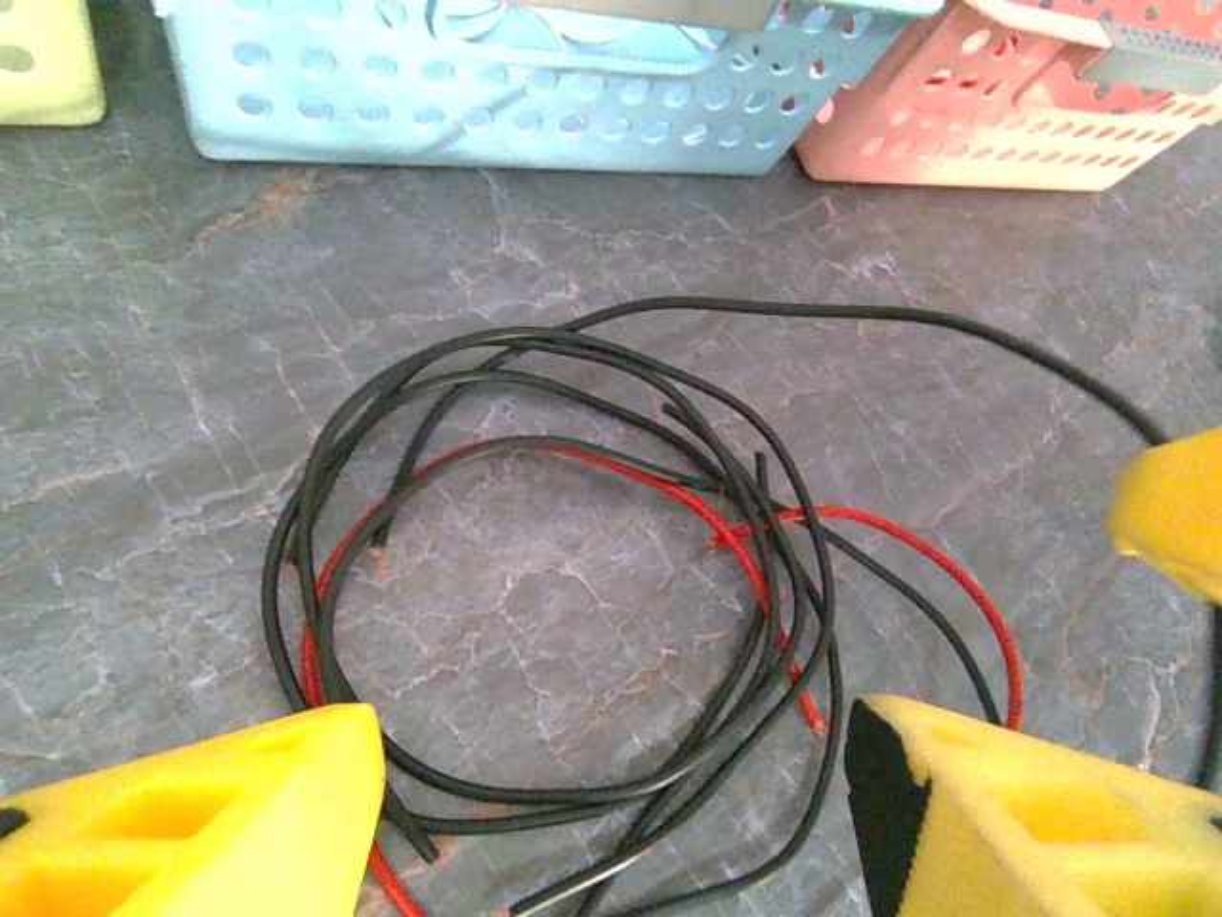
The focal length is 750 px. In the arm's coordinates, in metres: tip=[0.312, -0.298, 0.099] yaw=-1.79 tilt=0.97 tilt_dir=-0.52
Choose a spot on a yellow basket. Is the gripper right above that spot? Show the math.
Yellow basket: at (48, 58)
Going straight down, the gripper lands at: (466, 777)
Offset right in the image ≈ -0.114 m
Offset up in the image ≈ 0.148 m
Image right, in the arm's axes = (cos(yaw), sin(yaw)) = (cos(-1.79), sin(-1.79)) = (-0.217, -0.976)
Image up, in the arm's axes = (-sin(yaw), cos(yaw)) = (0.976, -0.217)
Move = offset right × image right + offset up × image up = -0.114 × (-0.217, -0.976) + 0.148 × (0.976, -0.217) = (0.169, 0.079) m
New position = tip + move = (0.312, -0.298) + (0.169, 0.079) = (0.481, -0.219) m
Distance to move = √(0.169² + 0.079²) = 0.187 m
Lined up (within 0.02 m)? 0.187 ≥ 0.02, so no
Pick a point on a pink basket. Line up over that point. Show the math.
Pink basket: at (999, 94)
Going straight down, the gripper lands at: (466, 777)
Offset right in the image ≈ 0.156 m
Offset up in the image ≈ 0.217 m
Image right, in the arm's axes = (cos(yaw), sin(yaw)) = (cos(-1.79), sin(-1.79)) = (-0.217, -0.976)
Image up, in the arm's axes = (-sin(yaw), cos(yaw)) = (0.976, -0.217)
Move = offset right × image right + offset up × image up = 0.156 × (-0.217, -0.976) + 0.217 × (0.976, -0.217) = (0.178, -0.199) m
New position = tip + move = (0.312, -0.298) + (0.178, -0.199) = (0.490, -0.497) m
Distance to move = √(0.178² + (-0.199)²) = 0.267 m
Lined up before moving (within 0.02 m)? 0.267 ≥ 0.02, so no
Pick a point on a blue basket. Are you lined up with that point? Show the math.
Blue basket: at (302, 81)
Going straight down, the gripper lands at: (466, 777)
Offset right in the image ≈ -0.060 m
Offset up in the image ≈ 0.153 m
Image right, in the arm's axes = (cos(yaw), sin(yaw)) = (cos(-1.79), sin(-1.79)) = (-0.217, -0.976)
Image up, in the arm's axes = (-sin(yaw), cos(yaw)) = (0.976, -0.217)
Move = offset right × image right + offset up × image up = -0.060 × (-0.217, -0.976) + 0.153 × (0.976, -0.217) = (0.162, 0.025) m
New position = tip + move = (0.312, -0.298) + (0.162, 0.025) = (0.474, -0.273) m
Distance to move = √(0.162² + 0.025²) = 0.164 m
Lined up (within 0.02 m)? 0.164 ≥ 0.02, so no
